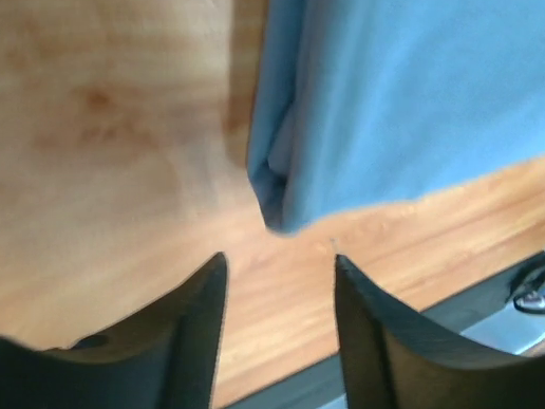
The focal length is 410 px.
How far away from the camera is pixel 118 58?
0.359ft

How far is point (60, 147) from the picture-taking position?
0.392ft

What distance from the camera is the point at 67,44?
10.2 centimetres

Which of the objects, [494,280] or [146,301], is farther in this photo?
[494,280]

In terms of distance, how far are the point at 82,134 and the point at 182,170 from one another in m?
0.035

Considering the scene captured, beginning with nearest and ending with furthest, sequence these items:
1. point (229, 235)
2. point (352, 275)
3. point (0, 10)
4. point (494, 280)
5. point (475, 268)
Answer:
point (0, 10) < point (352, 275) < point (229, 235) < point (475, 268) < point (494, 280)

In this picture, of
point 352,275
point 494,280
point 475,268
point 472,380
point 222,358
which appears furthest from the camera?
point 494,280

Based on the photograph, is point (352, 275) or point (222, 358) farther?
point (222, 358)

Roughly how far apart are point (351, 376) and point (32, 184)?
108mm

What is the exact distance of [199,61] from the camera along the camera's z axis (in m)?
0.120

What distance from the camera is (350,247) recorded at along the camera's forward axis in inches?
9.24

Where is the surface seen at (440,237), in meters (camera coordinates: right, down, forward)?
(0.117, 0.023, 0.283)

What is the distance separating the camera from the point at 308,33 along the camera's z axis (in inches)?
4.58

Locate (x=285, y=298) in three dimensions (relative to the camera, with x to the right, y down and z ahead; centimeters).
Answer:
(0.8, 5.6, 24.4)

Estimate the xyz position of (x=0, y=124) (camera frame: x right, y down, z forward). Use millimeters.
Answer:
(-71, -21, 108)

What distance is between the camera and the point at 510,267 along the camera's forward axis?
412 millimetres

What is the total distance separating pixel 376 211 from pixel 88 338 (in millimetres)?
170

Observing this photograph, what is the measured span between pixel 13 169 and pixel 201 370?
7.7cm

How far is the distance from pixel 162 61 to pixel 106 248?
75 mm

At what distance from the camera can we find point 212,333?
118 millimetres

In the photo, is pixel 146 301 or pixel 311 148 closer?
pixel 311 148

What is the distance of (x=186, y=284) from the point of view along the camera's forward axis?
0.366 feet

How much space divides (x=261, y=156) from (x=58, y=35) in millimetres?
72
